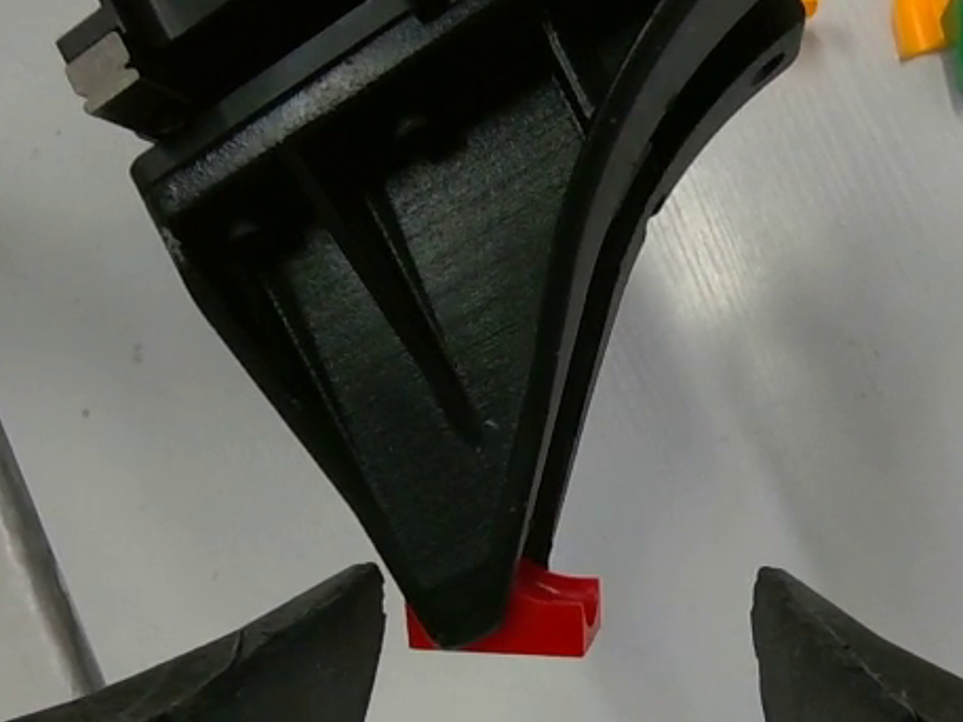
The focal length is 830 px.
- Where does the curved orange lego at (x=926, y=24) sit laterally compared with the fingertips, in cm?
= right: 13.7
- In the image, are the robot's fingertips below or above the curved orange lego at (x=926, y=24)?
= below
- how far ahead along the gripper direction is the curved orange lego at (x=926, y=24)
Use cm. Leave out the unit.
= 27.4
